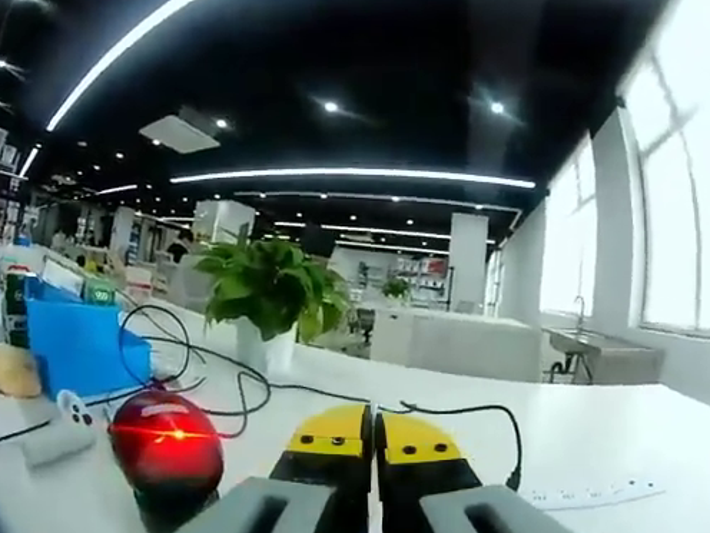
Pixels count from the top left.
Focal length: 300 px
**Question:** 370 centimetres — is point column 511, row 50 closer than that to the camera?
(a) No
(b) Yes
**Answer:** (b) Yes

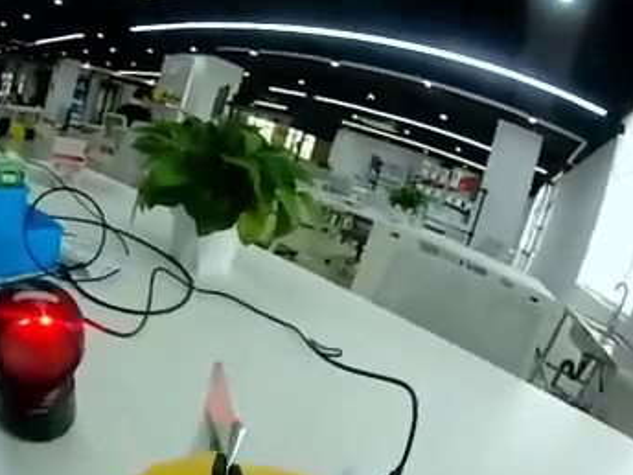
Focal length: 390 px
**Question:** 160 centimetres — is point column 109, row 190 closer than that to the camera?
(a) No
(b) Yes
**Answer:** (b) Yes

